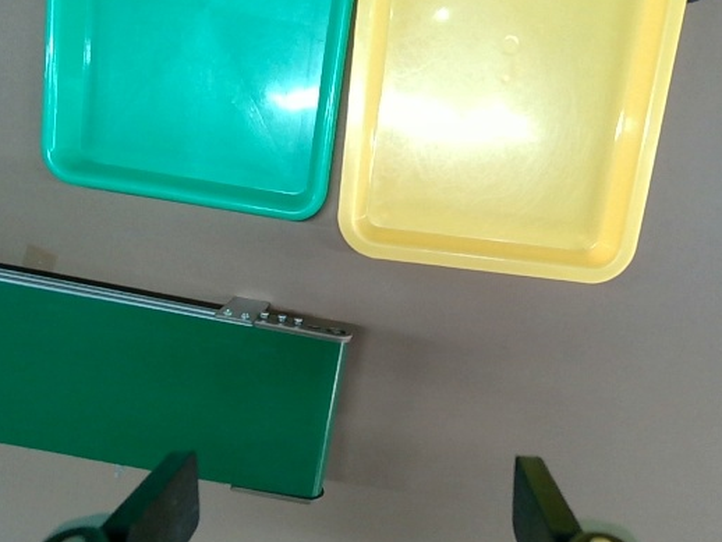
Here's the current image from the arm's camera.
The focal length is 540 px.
does the gripper need to shift left to line up with the yellow tray near (505, 102)
Answer yes or no.
No
In the wrist camera, up or down from the end effector centerline, how far is the yellow tray near (505, 102)? Measure in inches. Leave out the unit. Count up as positive.
6.8
